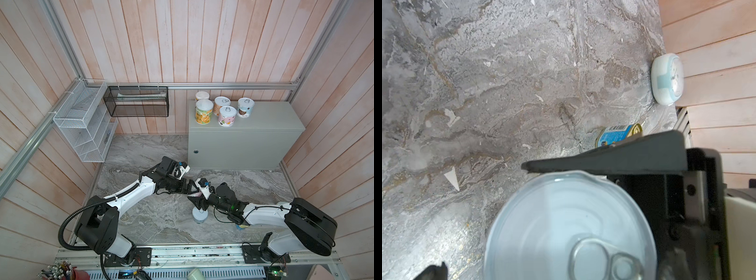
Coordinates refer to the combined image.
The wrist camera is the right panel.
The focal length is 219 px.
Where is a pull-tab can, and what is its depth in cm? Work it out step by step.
Pixel: (566, 252)
Edges: (484, 254), (656, 254)
Apparent span = 656 - 484 = 172 px
Real span ≈ 7.5 cm
Distance = focal length × real span / apparent span = 219 × 7.5 / 172 = 9.5 cm
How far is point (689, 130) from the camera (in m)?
0.651
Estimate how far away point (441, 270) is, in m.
0.091
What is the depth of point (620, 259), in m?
0.095
